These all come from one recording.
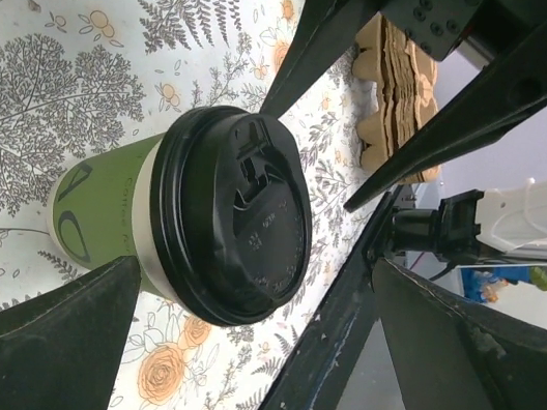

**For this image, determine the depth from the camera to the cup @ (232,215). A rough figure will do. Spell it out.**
six inches

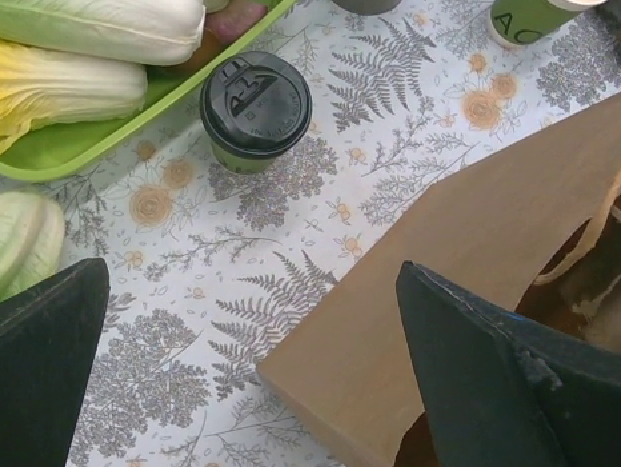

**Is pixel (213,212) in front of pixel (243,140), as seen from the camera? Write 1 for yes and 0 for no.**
0

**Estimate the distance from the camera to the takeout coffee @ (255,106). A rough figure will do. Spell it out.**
sixteen inches

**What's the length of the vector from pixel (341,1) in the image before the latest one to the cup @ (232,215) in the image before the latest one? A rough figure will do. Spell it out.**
four inches

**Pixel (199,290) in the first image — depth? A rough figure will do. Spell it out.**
five inches

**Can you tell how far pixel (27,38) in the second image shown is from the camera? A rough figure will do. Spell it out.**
fifteen inches

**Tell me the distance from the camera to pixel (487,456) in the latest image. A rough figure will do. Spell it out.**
four inches

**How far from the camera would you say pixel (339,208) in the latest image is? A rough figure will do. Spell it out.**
twenty-one inches

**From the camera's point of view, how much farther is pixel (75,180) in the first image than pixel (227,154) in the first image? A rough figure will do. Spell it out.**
two inches

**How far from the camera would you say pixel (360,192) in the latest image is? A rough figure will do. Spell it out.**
twenty-one inches

